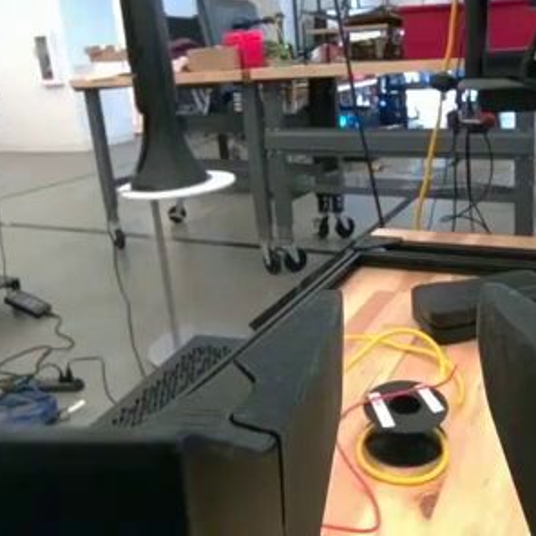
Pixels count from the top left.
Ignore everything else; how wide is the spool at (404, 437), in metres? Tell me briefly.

0.054 meters or so.

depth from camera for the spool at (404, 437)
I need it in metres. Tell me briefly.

Somewhere near 0.440 meters.

